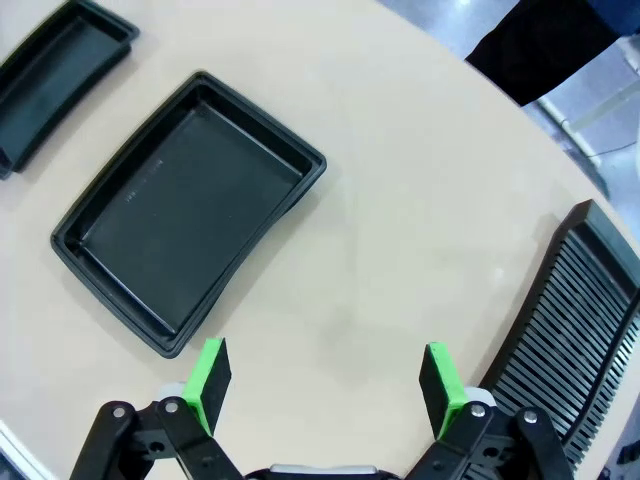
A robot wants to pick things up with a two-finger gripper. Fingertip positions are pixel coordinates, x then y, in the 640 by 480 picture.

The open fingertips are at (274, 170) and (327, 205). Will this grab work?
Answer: No

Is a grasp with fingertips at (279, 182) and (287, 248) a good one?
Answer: No

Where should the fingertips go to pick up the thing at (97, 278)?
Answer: [[220, 236], [273, 276]]

